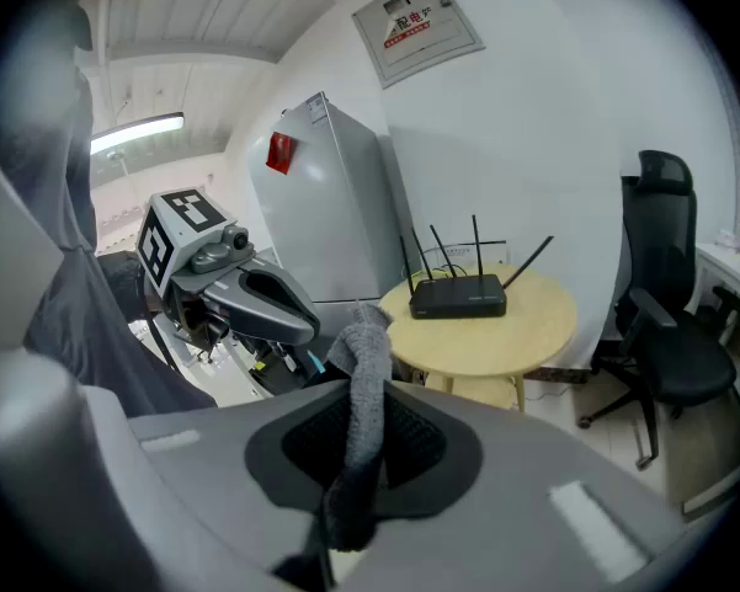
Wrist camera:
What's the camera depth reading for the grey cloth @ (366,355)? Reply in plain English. Roughly 3.9 in.
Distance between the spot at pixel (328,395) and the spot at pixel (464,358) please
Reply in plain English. About 13.1 in, straight-line.
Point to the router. (461,298)
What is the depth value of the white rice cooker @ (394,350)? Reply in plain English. There isn't a white rice cooker in this view.
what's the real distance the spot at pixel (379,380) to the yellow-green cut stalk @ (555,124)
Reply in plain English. I can't tell, because I don't see any yellow-green cut stalk.
